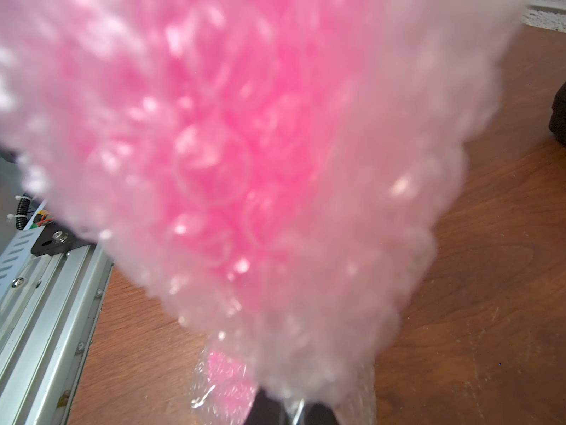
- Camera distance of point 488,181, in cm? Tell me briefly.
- Along the camera's viewing axis, point 488,181 is 19.8cm out.
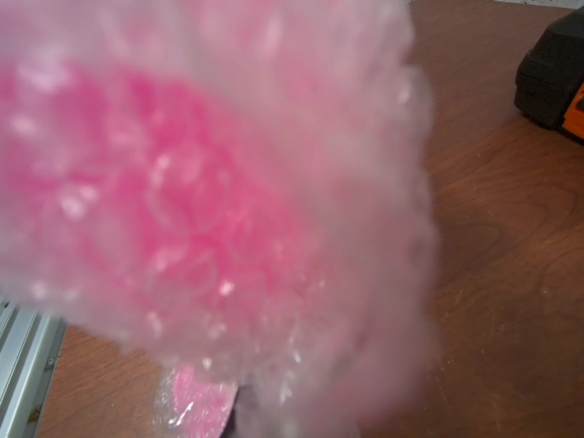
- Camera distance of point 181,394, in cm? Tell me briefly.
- Along the camera's viewing axis, point 181,394 is 14.5cm out.
